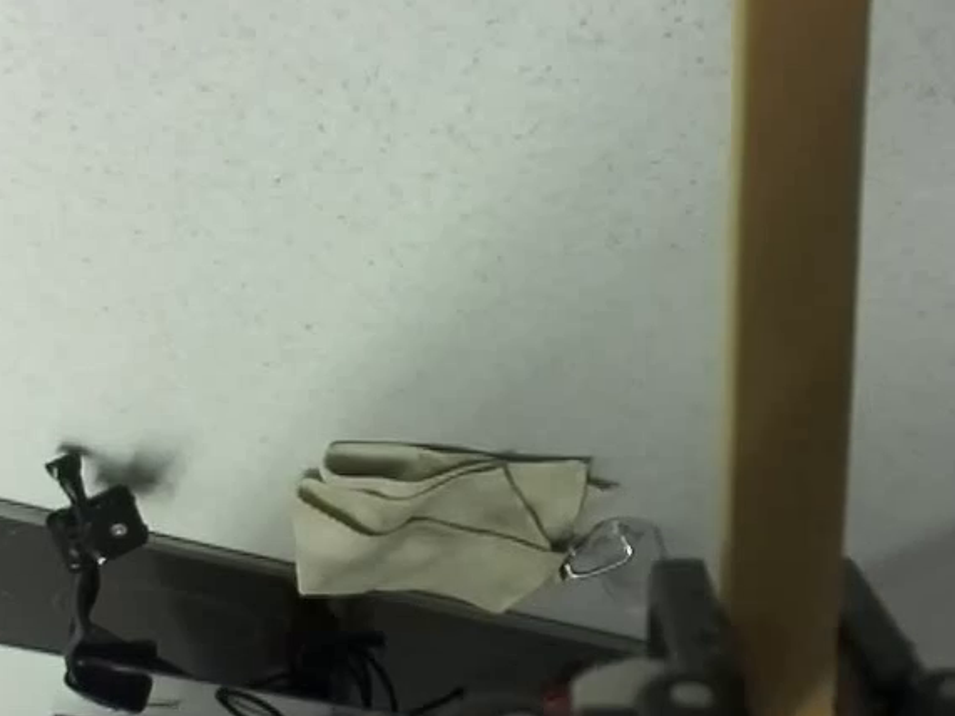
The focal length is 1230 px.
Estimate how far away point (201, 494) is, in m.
0.673
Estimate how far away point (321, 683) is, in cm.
102.3
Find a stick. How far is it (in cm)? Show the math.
Position in the image: (798, 263)
Opposite edges: (726, 352), (853, 359)
Span in pixels = √((853 - 726)² + (359 - 352)²) = 127 px
Physical span ≈ 1.4 cm
Distance from the camera = focal length × physical span / span in pixels = 1230 × 1.4 / 127 = 13.6 cm
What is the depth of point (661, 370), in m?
0.520
